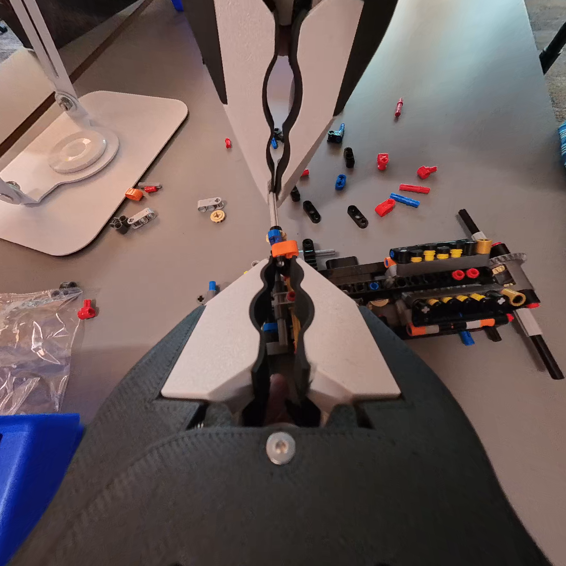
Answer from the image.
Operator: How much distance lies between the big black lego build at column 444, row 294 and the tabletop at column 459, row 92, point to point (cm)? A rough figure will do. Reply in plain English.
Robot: The distance of the big black lego build at column 444, row 294 from the tabletop at column 459, row 92 is about 25 cm.
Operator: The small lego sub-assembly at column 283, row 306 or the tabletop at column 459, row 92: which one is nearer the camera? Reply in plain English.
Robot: Looking at the small lego sub-assembly at column 283, row 306 and the tabletop at column 459, row 92, the camera sits closer to the small lego sub-assembly.
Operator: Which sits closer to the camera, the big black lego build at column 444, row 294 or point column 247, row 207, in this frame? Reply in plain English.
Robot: Comparing the big black lego build at column 444, row 294 with point column 247, row 207, the nearer to the camera is the big black lego build at column 444, row 294.
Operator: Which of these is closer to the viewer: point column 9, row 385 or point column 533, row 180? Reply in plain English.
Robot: Comparing how far point column 9, row 385 and point column 533, row 180 are from the camera, the nearer is point column 9, row 385.
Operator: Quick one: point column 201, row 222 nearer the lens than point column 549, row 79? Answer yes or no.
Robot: yes
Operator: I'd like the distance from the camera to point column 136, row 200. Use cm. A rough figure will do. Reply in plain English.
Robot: The scene depth at point column 136, row 200 is 23 cm.
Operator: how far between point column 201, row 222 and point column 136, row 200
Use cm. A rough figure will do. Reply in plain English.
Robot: The actual distance between point column 201, row 222 and point column 136, row 200 is close to 7 cm.
